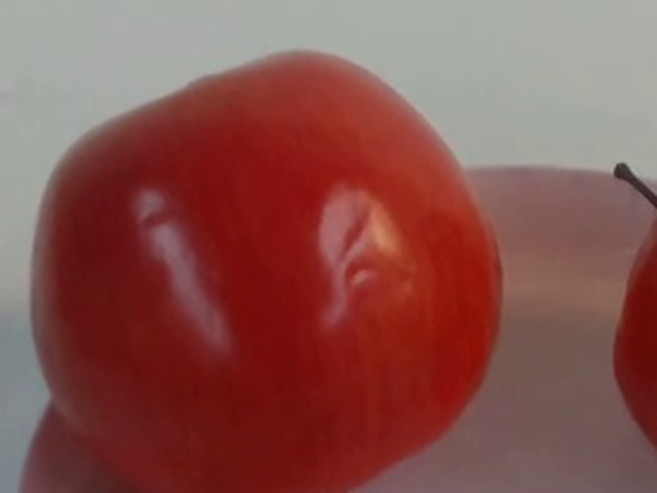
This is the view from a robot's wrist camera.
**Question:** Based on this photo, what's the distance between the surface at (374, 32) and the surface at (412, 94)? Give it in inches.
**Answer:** Straight line: 1.2 in.

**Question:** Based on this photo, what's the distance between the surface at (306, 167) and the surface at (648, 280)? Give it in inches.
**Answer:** Straight line: 2.2 in.

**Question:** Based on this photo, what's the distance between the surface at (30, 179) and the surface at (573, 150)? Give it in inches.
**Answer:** Straight line: 5.2 in.

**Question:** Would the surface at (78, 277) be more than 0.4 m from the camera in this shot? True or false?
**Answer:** false

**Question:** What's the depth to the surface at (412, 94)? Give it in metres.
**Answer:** Close to 0.373 m.

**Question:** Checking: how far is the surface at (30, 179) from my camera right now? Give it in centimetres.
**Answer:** Around 35.4 cm.

